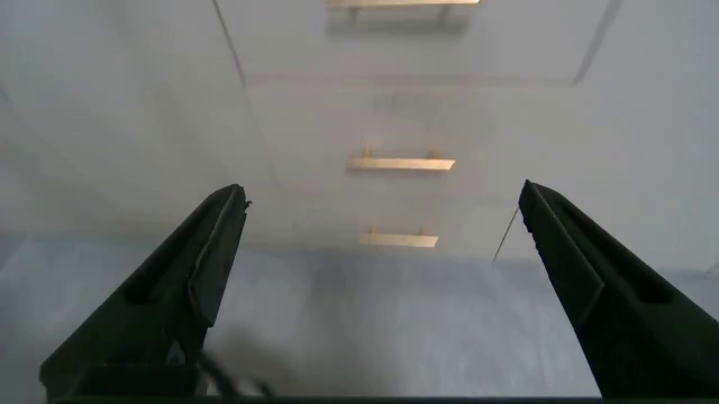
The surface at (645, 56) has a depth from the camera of 15.9 inches.
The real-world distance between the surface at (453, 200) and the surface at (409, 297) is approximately 10.8 inches.
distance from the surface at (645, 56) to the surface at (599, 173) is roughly 8.3 inches
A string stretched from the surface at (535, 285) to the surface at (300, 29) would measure 28.0 inches.
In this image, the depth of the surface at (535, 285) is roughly 31.8 inches.
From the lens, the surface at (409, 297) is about 32.3 inches away.
